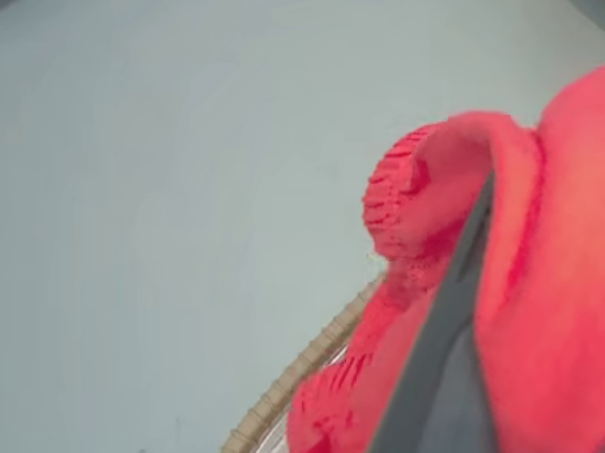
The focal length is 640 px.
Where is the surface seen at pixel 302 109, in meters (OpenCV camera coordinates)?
(0.001, -0.087, 0.494)

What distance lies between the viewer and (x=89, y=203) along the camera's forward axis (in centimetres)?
49.2

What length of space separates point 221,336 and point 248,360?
2.4cm

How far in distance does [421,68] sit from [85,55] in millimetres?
254

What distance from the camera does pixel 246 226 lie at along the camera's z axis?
464 mm

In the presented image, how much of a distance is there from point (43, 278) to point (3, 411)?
82 millimetres

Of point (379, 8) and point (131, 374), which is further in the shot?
point (379, 8)

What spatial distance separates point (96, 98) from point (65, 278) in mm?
139

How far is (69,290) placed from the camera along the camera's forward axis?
467 millimetres

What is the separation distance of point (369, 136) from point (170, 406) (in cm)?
21.6

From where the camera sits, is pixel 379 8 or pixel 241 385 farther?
pixel 379 8

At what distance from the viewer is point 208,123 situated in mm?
503

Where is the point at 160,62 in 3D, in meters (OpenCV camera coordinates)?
(-0.104, -0.125, 0.534)

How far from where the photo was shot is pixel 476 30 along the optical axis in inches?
19.53

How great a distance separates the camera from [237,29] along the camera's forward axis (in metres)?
0.54

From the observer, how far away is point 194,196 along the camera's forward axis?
480 mm

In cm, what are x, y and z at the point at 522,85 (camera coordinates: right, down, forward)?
(16.3, -10.8, 46.7)

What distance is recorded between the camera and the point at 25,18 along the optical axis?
573mm

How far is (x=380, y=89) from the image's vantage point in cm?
49.0

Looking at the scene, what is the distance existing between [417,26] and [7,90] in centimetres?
30.5

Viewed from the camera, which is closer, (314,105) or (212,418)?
(212,418)
